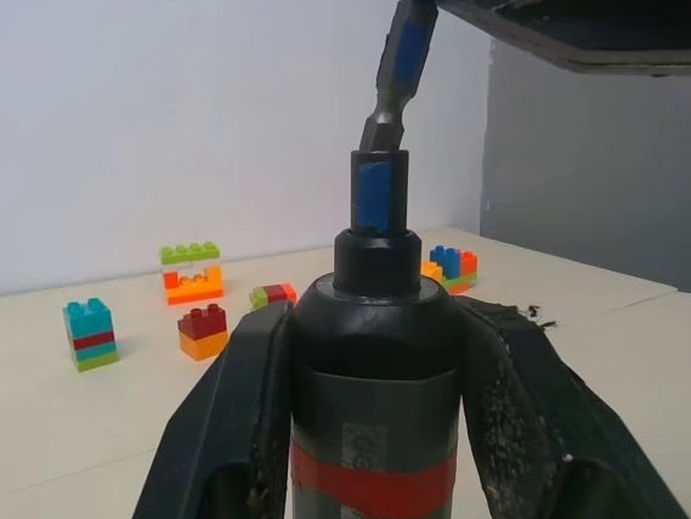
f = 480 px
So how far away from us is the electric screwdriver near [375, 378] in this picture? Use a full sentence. From the viewpoint of this photo, the electric screwdriver near [375, 378] is 3.2in away.
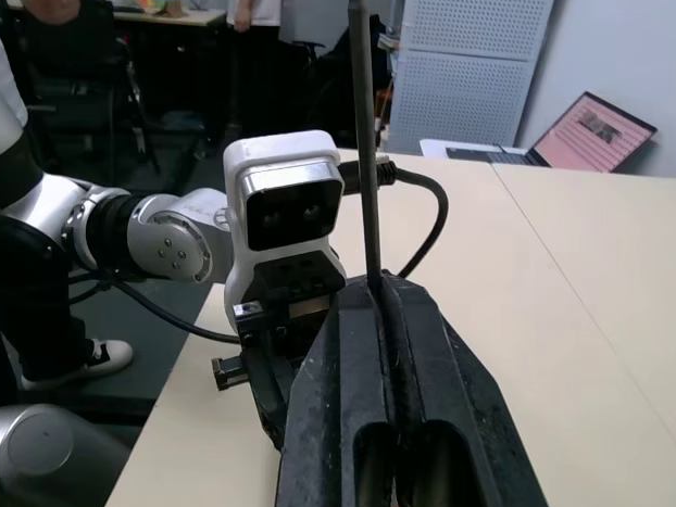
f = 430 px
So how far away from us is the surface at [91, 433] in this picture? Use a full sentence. From the viewpoint of this photo, the surface at [91, 433] is 16.2in away.
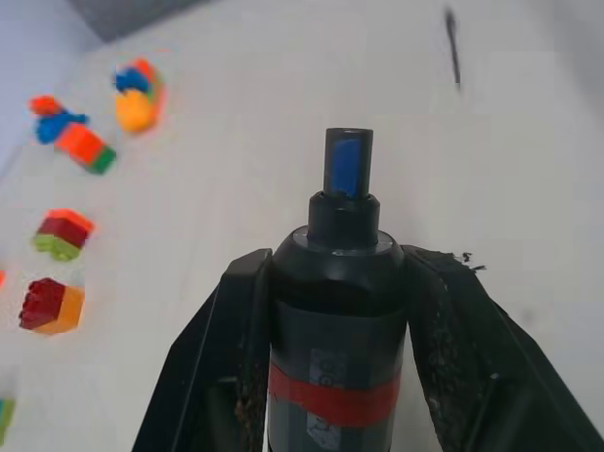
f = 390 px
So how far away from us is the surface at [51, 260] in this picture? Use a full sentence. From the viewpoint of this photo, the surface at [51, 260] is 15.1in away.
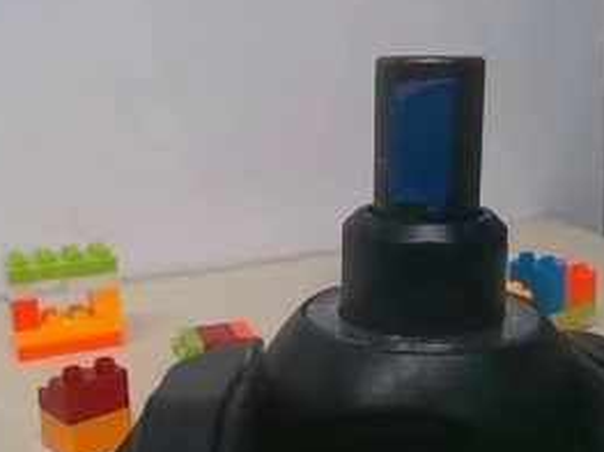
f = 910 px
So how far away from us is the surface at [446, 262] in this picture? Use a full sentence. From the viewpoint of this photo, the surface at [446, 262] is 3.3in away.
